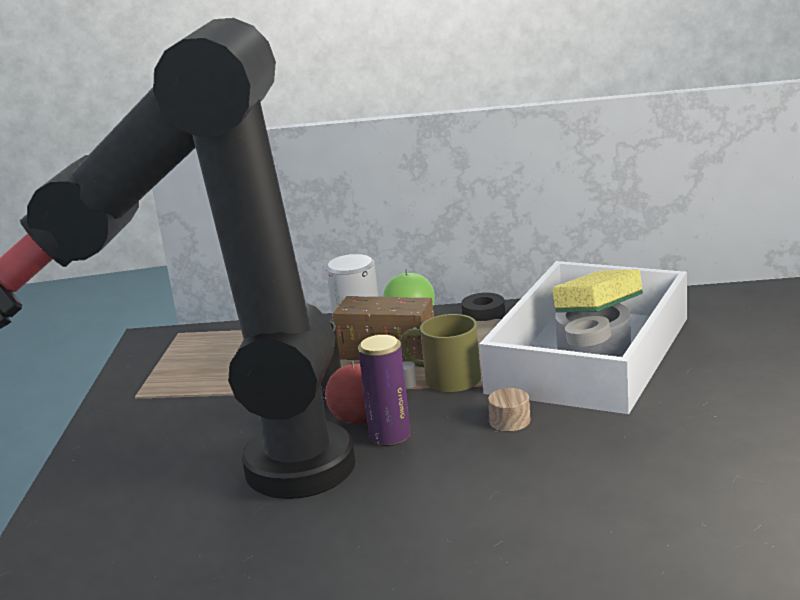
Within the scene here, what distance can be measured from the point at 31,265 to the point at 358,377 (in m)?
0.43

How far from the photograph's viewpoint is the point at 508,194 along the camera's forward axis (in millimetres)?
2129

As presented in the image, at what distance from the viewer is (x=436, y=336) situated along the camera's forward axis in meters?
1.62

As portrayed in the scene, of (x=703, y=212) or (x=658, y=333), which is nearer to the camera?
(x=658, y=333)

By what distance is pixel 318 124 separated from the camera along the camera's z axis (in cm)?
209.4

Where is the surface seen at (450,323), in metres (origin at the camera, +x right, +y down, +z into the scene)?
(0.070, 0.033, 1.615)

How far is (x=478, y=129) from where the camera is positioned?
208.3cm

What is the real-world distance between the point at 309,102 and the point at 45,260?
2.74 m

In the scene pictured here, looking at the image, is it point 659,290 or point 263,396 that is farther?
point 659,290

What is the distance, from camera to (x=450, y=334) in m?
1.62

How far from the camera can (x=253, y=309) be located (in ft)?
4.29

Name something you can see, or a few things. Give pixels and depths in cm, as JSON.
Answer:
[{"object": "can", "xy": [384, 390], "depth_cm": 142.8}, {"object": "cylinder", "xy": [509, 409], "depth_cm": 145.3}]

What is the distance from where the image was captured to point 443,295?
2.21 meters

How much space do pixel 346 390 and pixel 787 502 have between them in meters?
0.55

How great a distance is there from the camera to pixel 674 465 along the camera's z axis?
4.450 ft

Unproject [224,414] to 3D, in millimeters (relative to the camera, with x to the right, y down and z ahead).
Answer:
(-240, 156, 1587)

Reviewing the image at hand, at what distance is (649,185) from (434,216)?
395 millimetres

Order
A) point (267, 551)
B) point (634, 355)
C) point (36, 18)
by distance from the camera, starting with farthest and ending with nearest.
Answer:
point (36, 18) > point (634, 355) > point (267, 551)
